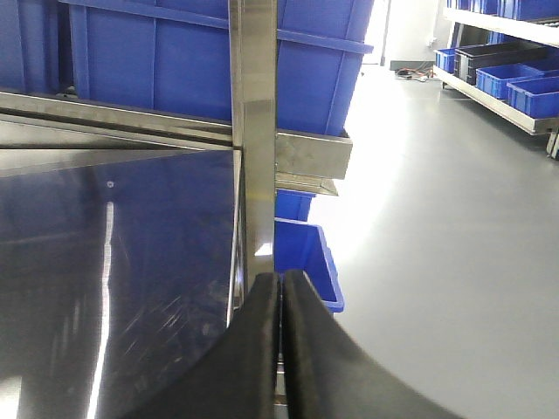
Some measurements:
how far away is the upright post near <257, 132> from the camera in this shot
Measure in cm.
64 centimetres.
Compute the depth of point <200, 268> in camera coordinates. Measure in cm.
39 centimetres.
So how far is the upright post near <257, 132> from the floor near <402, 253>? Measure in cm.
132 centimetres.
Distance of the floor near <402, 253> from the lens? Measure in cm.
180 centimetres.
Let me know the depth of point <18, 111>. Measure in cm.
67 centimetres.
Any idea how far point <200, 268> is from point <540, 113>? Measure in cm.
308 centimetres.
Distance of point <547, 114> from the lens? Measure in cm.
283 centimetres.
